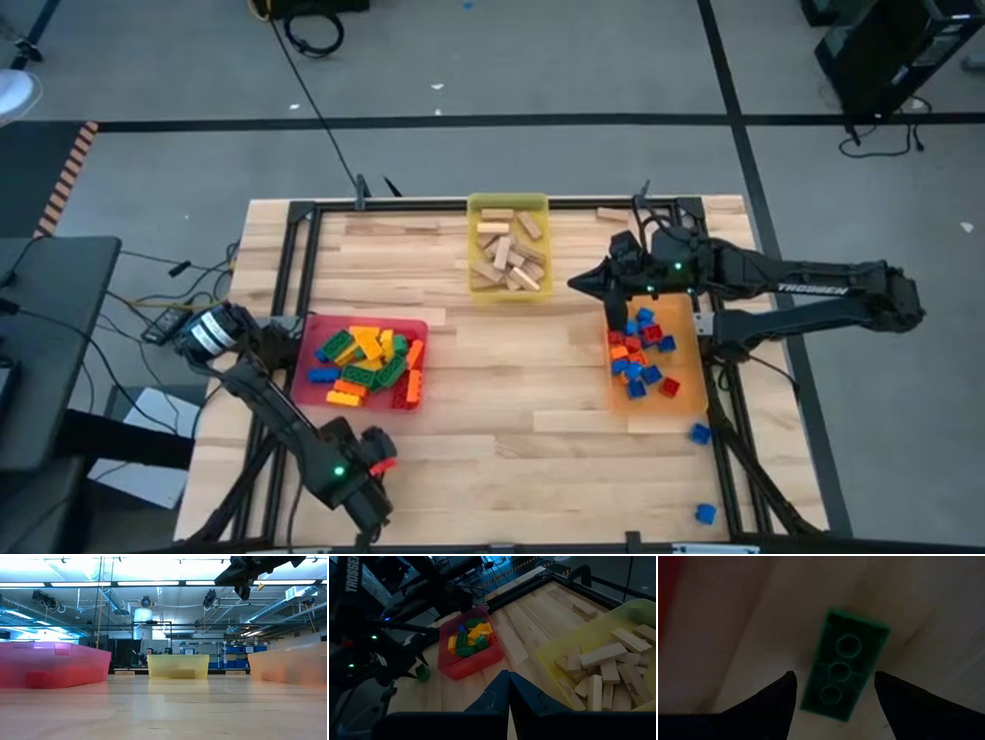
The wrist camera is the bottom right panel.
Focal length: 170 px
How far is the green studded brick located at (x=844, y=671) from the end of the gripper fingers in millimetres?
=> 10
